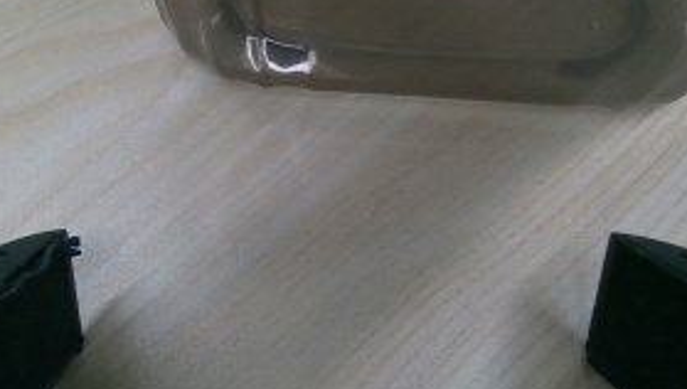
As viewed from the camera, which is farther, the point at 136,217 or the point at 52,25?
the point at 52,25

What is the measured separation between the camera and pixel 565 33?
0.140 m

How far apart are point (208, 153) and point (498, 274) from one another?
65 millimetres

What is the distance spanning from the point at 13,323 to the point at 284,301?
48 mm

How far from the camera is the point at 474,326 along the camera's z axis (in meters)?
0.102

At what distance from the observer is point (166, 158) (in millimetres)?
113

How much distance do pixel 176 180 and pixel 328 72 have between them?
0.145 feet

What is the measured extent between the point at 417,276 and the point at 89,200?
69 millimetres

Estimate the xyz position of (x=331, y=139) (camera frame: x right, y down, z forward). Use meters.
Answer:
(-0.003, -0.012, 0.119)

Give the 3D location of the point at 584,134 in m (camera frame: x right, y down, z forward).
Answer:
(0.053, -0.013, 0.126)

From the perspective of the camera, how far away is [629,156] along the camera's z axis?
12.5cm

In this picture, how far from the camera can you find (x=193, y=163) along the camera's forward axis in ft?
0.370

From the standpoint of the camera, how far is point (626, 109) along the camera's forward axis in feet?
0.430

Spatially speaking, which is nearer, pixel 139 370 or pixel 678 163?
pixel 139 370

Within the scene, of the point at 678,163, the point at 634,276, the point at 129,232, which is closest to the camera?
the point at 634,276

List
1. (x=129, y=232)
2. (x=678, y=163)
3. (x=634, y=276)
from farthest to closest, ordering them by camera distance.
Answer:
1. (x=678, y=163)
2. (x=129, y=232)
3. (x=634, y=276)

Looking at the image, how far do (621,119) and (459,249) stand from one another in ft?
0.172

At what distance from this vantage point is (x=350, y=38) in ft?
0.438

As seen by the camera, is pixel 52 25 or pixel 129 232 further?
pixel 52 25

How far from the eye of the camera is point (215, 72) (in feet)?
0.411

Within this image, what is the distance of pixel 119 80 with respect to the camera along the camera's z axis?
122 mm

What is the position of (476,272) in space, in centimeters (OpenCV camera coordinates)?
(2.6, 1.5, 10.7)
